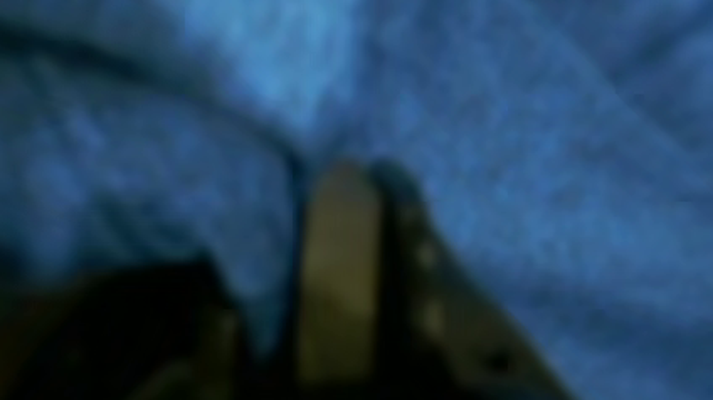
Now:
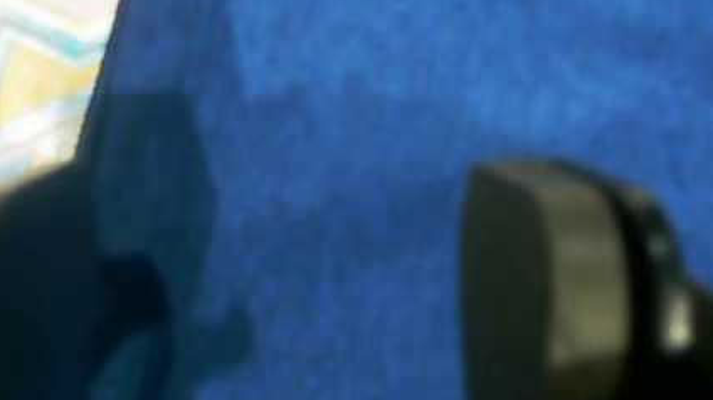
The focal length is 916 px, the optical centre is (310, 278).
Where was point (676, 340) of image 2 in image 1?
on the gripper
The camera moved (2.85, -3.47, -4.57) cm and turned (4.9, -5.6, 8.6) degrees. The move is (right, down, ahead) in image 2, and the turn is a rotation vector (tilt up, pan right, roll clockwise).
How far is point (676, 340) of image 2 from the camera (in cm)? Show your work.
Match in image 1: it moves with the camera, so can't triangulate
Depth ~ 8.0 cm
